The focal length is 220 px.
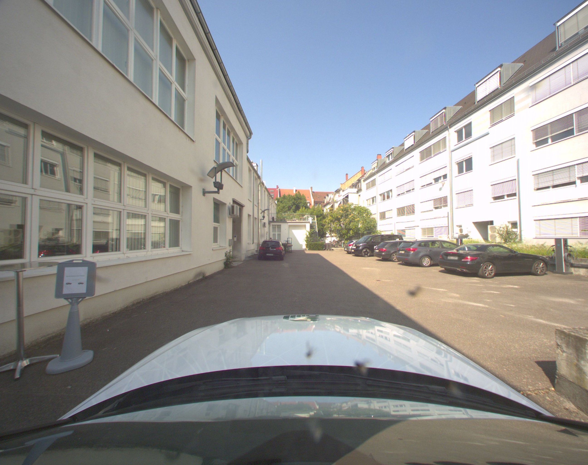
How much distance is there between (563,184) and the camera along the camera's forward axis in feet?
54.1

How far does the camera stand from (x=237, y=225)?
45.8 ft

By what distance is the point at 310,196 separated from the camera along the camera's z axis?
255 feet

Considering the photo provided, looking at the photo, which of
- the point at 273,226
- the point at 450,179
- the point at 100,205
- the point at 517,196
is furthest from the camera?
the point at 273,226

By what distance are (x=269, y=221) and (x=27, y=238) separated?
90.5ft

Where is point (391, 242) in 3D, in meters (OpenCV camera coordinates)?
(6.32, 0.76, 14.88)

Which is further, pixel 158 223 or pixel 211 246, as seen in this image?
pixel 211 246

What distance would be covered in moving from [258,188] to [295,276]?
51.4 ft

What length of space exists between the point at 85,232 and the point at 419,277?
9.76 m

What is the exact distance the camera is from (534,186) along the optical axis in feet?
49.2

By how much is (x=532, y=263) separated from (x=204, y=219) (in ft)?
42.0

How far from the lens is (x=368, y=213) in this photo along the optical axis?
37151mm

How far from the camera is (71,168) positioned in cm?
473

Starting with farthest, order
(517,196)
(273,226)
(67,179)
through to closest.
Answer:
(273,226)
(517,196)
(67,179)

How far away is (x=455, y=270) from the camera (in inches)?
392

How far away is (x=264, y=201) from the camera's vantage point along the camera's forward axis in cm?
2776

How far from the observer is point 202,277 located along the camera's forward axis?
8096mm

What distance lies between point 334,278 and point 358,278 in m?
1.02

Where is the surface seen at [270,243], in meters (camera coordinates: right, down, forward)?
(-1.91, 0.85, 14.99)

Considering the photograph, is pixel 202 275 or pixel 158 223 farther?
pixel 202 275

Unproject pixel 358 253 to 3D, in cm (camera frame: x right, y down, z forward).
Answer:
(512, 183, 1879)

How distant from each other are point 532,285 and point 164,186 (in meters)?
11.9

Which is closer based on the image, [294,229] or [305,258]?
[305,258]
